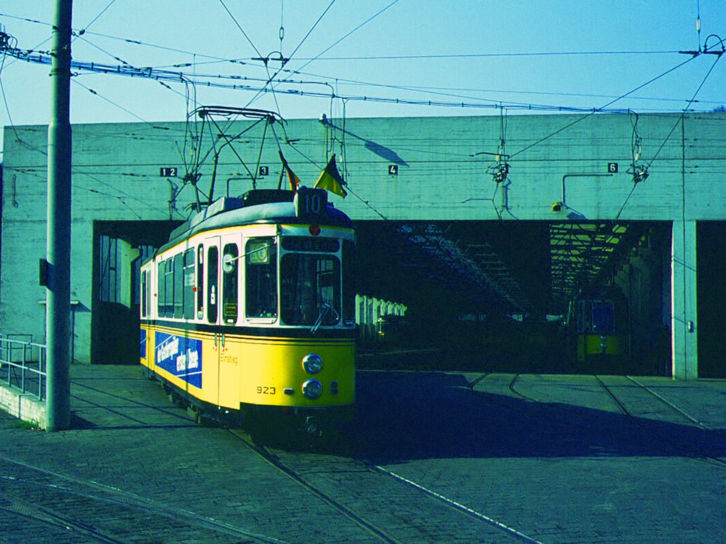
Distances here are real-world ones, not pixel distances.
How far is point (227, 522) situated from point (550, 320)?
2285 inches

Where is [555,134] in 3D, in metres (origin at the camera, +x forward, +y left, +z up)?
(23.90, -5.66, 4.04)

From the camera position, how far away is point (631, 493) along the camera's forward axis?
793 centimetres

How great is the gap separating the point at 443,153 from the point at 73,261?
12321 mm

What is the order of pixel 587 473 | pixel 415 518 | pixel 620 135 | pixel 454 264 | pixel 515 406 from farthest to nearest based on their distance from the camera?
pixel 454 264, pixel 620 135, pixel 515 406, pixel 587 473, pixel 415 518

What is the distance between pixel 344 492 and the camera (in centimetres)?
778

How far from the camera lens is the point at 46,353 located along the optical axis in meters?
11.6

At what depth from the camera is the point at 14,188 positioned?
26.5m

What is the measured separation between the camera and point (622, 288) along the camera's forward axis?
42433 mm

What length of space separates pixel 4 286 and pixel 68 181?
1649 centimetres

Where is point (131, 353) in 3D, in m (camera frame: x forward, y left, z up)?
(30.41, 8.61, -3.05)

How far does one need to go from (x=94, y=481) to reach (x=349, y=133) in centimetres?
1774

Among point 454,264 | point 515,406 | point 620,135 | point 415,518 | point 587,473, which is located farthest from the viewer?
point 454,264

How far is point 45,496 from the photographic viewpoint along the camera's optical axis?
7.51 m

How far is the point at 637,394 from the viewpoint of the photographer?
18.8m

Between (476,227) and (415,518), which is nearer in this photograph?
(415,518)

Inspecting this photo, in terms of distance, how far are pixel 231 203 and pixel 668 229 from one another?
18.2 m

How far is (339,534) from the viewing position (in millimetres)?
6225

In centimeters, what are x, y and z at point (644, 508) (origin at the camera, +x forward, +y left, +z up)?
(725, -251, -211)

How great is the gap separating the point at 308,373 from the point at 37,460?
327 centimetres

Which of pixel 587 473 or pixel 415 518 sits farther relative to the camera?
pixel 587 473

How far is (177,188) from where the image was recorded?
83.6 ft

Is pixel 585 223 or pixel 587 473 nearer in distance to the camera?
pixel 587 473
